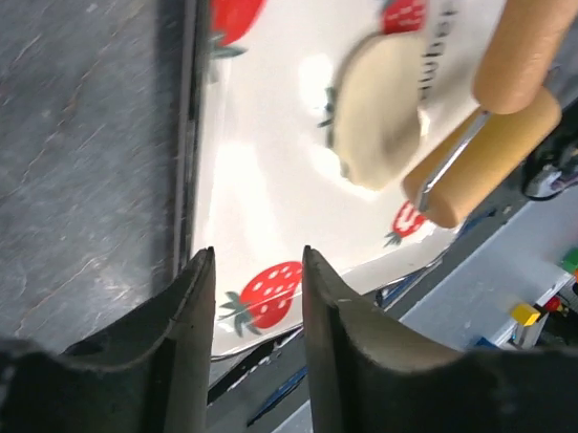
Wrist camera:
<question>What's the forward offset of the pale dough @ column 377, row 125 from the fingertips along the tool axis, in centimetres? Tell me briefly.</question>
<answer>Close to 11.9 centimetres.</answer>
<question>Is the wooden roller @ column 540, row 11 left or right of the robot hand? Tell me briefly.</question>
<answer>Right for the wooden roller @ column 540, row 11.</answer>
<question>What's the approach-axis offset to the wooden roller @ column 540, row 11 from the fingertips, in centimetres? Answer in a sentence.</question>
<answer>The wooden roller @ column 540, row 11 is 8.3 centimetres ahead.</answer>
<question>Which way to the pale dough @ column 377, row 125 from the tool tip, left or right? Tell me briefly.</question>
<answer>From what I can see, right.</answer>
